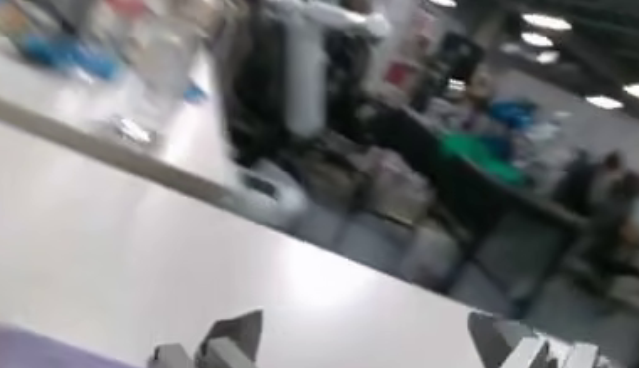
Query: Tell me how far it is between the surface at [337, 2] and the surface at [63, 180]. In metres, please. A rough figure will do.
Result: About 1.77 metres.
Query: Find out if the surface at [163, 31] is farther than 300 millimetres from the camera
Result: Yes.
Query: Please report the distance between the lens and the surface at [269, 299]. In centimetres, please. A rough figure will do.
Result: About 49 centimetres.
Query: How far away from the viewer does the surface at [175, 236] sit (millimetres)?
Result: About 513 millimetres.
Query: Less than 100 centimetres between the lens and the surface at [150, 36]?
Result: Yes.
